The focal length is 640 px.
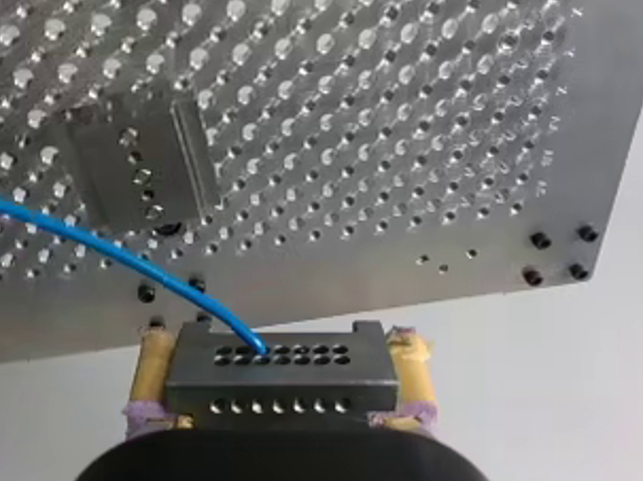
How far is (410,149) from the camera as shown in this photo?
35.4 centimetres

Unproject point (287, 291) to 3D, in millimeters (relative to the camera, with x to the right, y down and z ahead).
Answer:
(-21, 31, 388)

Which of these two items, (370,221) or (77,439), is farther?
(77,439)

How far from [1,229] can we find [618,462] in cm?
55.4

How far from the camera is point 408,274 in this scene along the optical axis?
40.0 centimetres

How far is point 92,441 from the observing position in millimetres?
452

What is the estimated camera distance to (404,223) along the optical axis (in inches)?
14.99

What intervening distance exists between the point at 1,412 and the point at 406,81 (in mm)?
336

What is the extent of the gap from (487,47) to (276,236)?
146mm

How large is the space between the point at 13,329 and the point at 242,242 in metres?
0.146

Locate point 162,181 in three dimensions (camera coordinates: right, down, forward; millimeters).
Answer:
(-52, -19, 204)

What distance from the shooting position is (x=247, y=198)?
34.5 centimetres

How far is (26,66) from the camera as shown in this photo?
0.925 feet

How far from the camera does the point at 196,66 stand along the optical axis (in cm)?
29.8

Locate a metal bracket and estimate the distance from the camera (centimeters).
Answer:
(132, 181), 20.2 centimeters

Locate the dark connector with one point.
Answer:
(281,382)

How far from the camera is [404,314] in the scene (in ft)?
1.416

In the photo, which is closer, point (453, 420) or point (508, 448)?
point (453, 420)
